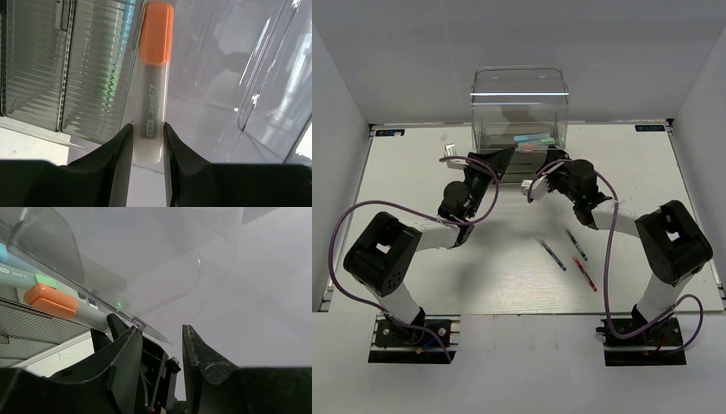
1. Distance the end effector must still advance to come level with the orange cap @ (x=50, y=300)? Report lengths in inches. Number only.
2.4
2. Should the hand be moved left or right to match up with the orange cap @ (x=50, y=300)?
left
